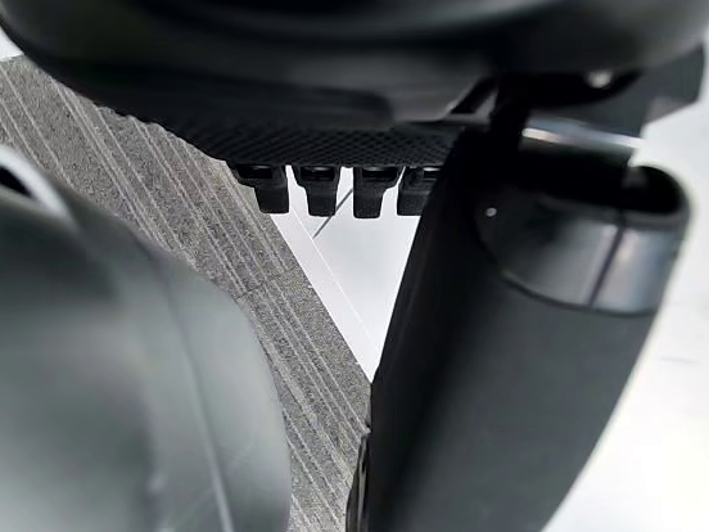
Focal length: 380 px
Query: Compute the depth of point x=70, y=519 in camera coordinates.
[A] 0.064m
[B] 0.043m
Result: [A] 0.064m
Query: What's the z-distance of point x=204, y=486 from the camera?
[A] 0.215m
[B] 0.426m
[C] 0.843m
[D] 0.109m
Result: [D] 0.109m
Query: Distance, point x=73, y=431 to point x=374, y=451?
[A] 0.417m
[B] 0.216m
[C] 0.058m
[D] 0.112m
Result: [C] 0.058m
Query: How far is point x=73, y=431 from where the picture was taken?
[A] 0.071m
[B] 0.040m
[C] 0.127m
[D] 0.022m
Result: [A] 0.071m
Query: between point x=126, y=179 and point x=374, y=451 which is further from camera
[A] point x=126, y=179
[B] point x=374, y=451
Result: [A] point x=126, y=179
